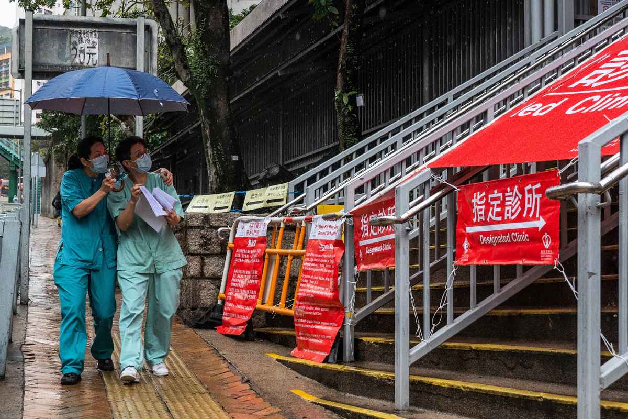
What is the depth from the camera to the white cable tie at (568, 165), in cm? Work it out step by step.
Edge pixels: (558, 172), (577, 158)
Actual size parallel to the image plane: about 12.9 cm
Size in pixels = sqrt((577 - 558)^2 + (172 - 158)^2) = 24 px
Focal length: about 760 px
Depth = focal length * actual size / size in pixels = 760 * 12.9 / 24 = 408.5 cm
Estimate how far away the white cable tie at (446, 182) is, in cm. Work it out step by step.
Edge pixels: (431, 175), (458, 190)
Actual size parallel to the image plane: about 21.4 cm
Size in pixels = sqrt((458 - 431)^2 + (190 - 175)^2) = 31 px
Depth = focal length * actual size / size in pixels = 760 * 21.4 / 31 = 524.6 cm
